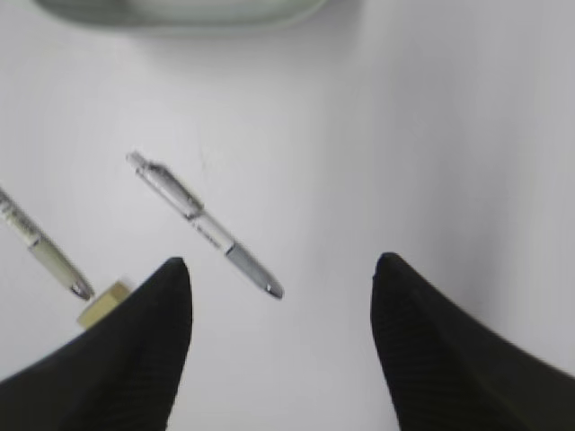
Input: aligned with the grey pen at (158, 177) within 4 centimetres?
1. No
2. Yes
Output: 1
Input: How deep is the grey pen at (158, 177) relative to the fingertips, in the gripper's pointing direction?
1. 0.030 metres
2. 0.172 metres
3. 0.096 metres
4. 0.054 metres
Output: 2
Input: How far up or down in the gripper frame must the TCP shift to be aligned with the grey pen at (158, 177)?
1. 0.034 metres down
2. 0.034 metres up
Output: 1
